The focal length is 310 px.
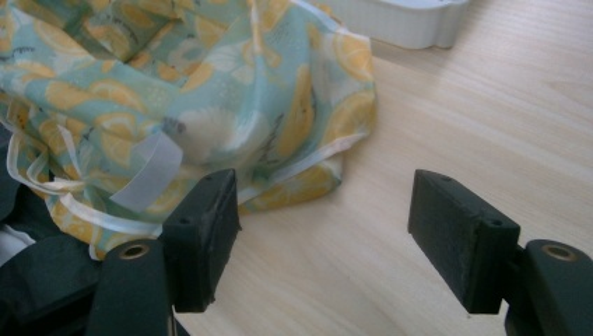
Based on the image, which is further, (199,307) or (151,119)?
(151,119)

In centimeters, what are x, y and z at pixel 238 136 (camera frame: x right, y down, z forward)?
(-2.8, -1.5, 14.9)

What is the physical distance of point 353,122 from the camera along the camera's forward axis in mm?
179

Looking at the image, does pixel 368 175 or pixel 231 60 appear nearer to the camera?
pixel 231 60

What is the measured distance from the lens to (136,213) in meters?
0.17

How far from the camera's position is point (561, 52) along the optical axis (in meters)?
0.21

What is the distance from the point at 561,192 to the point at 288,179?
149 millimetres

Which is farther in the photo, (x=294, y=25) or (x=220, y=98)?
(x=294, y=25)

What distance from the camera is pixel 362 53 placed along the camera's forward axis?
0.18 m

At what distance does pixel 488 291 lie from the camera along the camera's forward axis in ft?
0.23

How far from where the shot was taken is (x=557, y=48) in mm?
214

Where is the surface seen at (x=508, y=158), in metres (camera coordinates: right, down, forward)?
(0.126, -0.005, 0.179)

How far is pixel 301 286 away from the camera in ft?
0.53

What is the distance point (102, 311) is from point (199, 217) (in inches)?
1.02

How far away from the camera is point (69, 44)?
0.24 metres

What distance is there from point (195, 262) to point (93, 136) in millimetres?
145

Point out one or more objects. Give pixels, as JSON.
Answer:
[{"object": "bag", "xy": [182, 90]}]

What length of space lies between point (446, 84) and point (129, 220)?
0.22m
